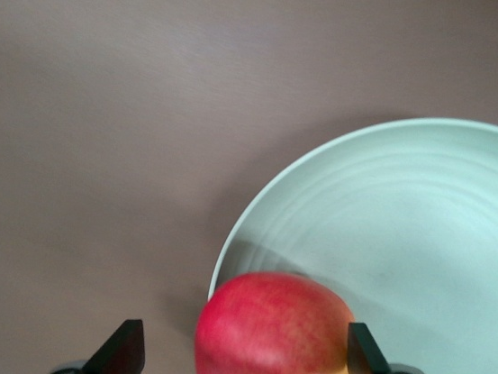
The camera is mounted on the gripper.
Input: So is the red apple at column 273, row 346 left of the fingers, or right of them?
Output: Right.
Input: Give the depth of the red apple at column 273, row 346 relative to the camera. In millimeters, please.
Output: About 145 mm.
